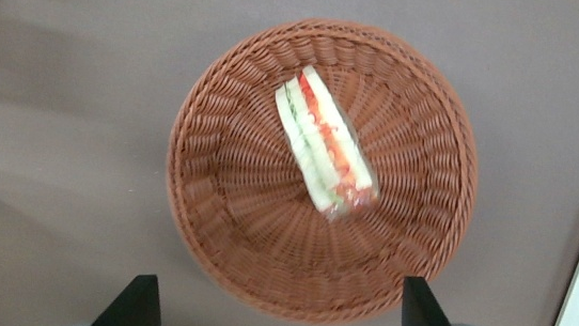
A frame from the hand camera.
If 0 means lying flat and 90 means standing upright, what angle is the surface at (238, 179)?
4°
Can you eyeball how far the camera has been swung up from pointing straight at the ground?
10°
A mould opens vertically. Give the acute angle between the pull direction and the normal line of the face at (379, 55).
62°
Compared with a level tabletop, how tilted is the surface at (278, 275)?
50°
